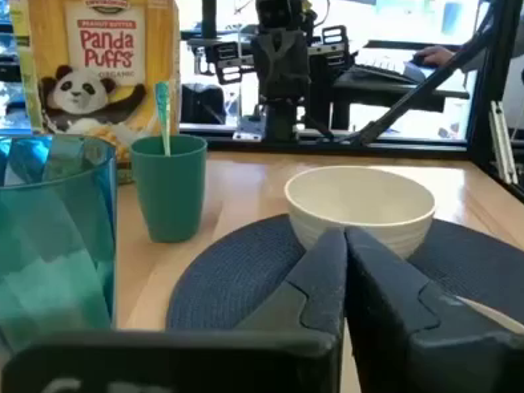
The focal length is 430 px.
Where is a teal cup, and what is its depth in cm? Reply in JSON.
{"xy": [168, 175], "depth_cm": 42.2}
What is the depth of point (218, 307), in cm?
35.9
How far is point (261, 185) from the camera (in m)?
0.62
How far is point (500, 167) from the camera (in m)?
0.69
